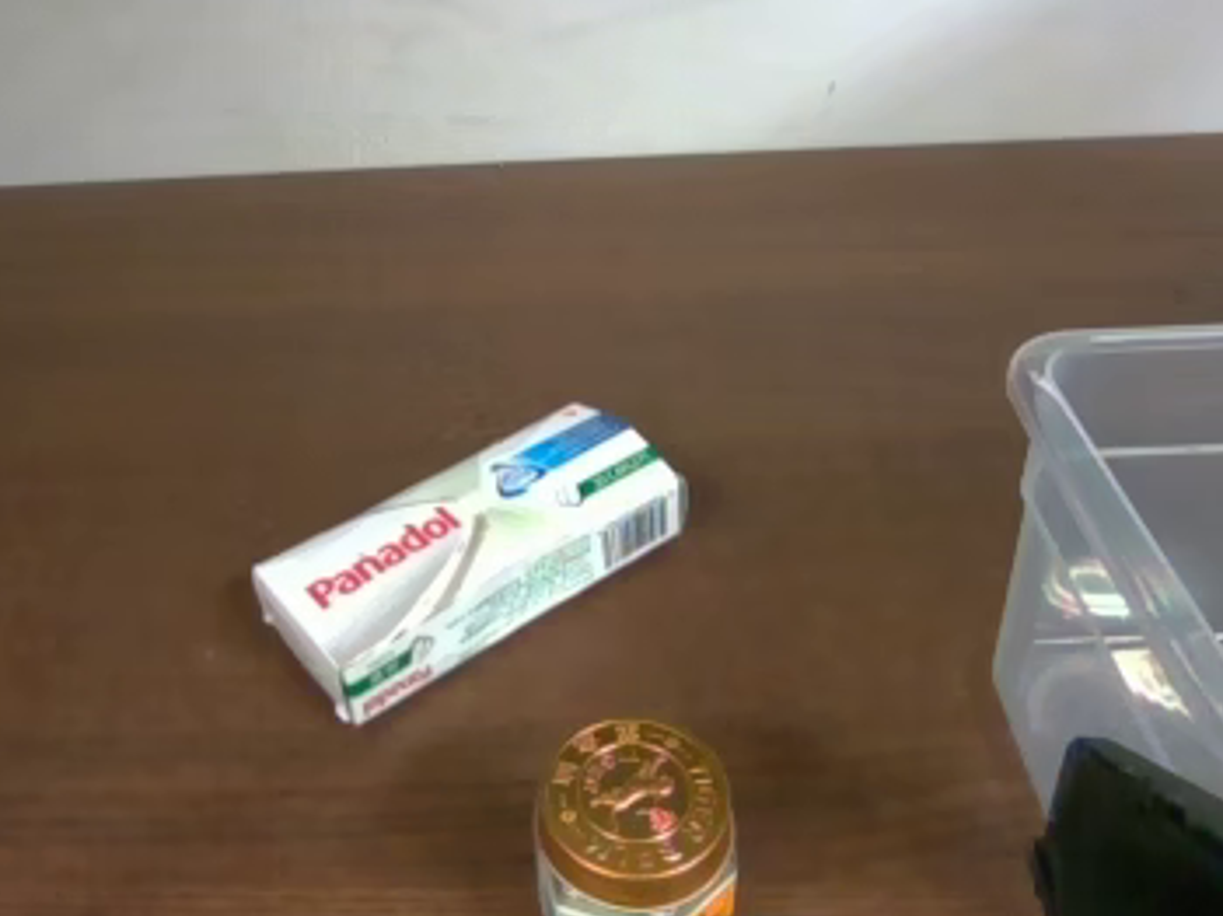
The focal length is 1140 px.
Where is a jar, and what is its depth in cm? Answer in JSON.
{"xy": [630, 805], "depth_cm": 22.4}
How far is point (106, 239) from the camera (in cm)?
57.0
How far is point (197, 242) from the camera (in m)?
0.564
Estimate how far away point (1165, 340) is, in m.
0.262
